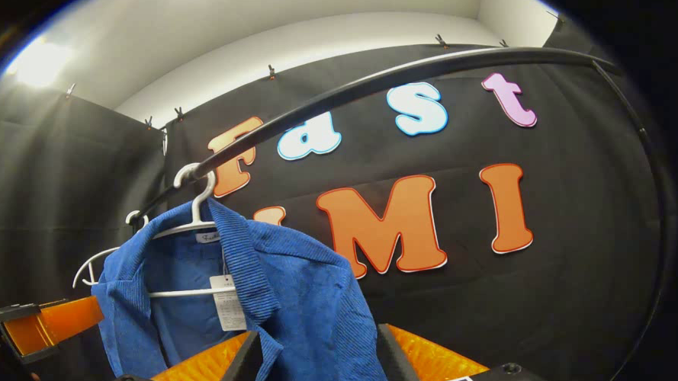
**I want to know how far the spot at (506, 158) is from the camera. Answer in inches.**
28.5 inches

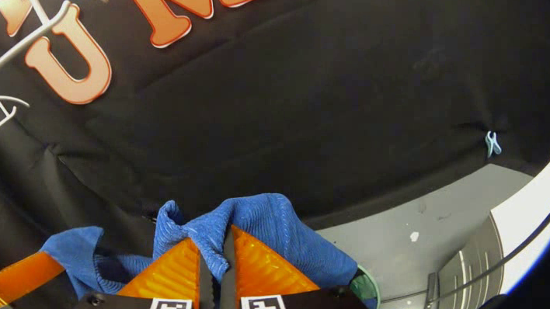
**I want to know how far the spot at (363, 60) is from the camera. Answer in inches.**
25.5 inches

